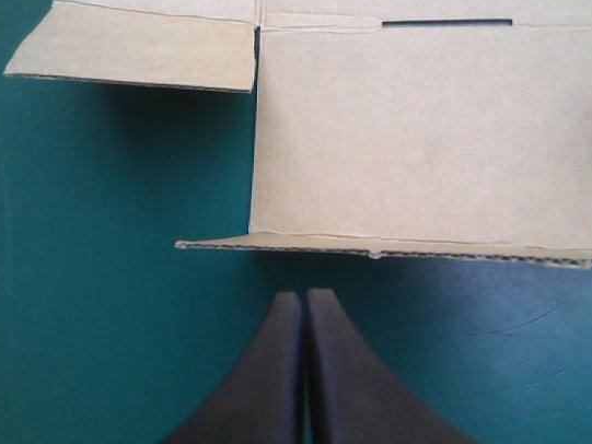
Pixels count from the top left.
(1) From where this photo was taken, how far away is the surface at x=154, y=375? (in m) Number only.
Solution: 0.271
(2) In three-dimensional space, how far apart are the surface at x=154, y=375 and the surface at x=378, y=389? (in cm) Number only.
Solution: 21.3
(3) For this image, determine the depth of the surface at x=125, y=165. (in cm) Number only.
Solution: 27.7
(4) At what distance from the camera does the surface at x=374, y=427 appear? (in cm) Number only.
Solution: 7.0
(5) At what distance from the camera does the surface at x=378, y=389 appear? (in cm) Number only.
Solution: 8.0
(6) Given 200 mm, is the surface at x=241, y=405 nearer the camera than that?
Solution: Yes.
